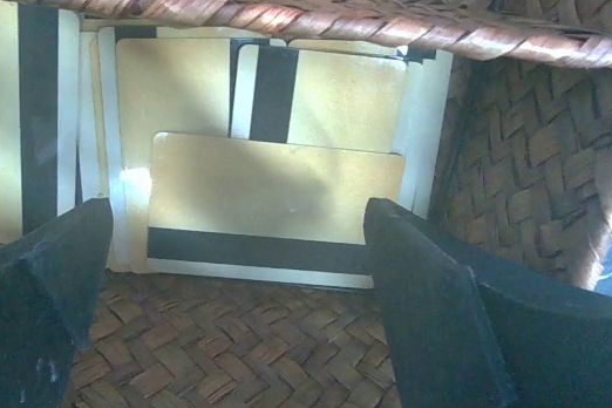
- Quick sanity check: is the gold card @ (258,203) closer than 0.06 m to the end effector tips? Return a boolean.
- True
